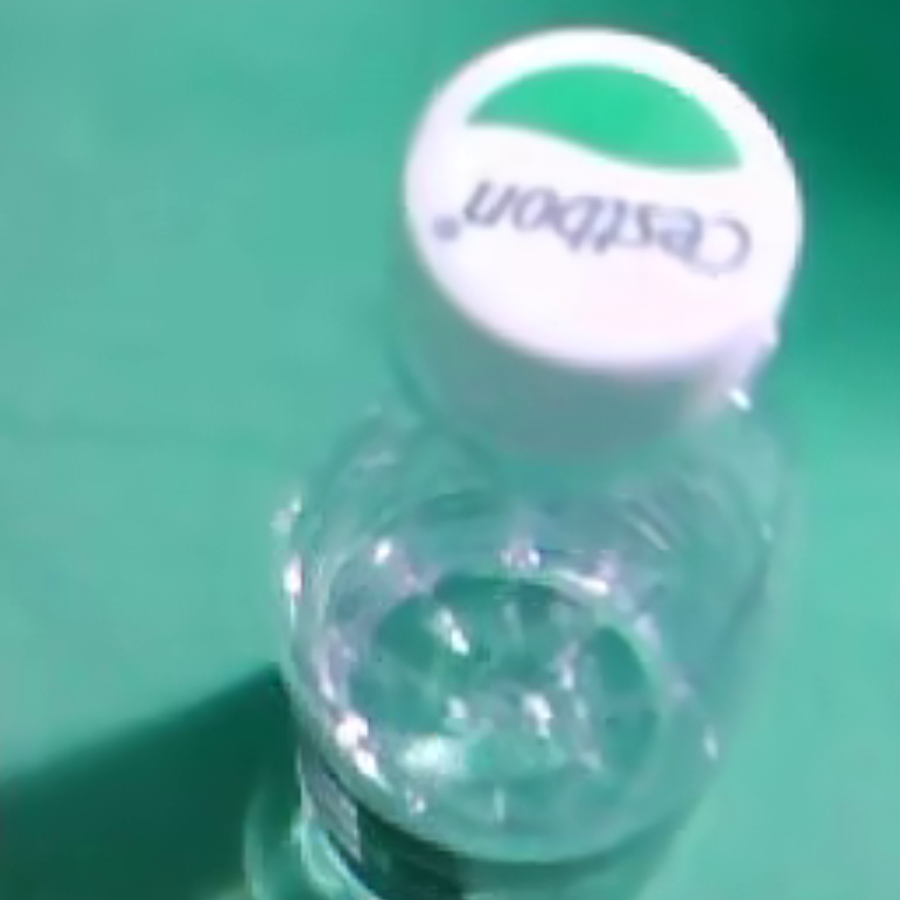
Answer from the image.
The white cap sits 5.0 in from the camera.
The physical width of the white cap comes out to 1.1 in.
